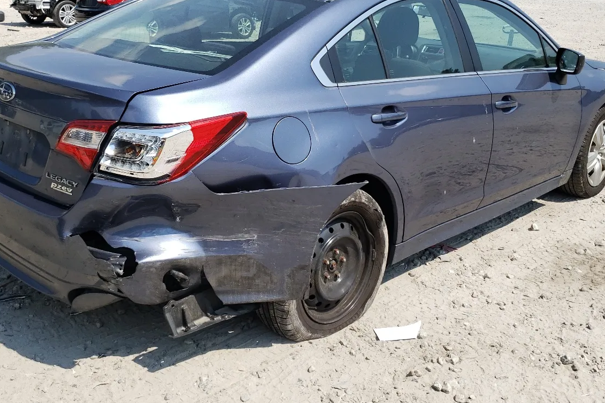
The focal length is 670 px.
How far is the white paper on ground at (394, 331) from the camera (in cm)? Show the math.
Endpoints: (374, 333), (421, 324)
Actual size ≈ 24.7 cm
Size in pixels = sqrt((421 - 374)^2 + (333 - 324)^2) = 48 px
Distance = focal length * actual size / size in pixels = 670 * 24.7 / 48 = 344.8 cm
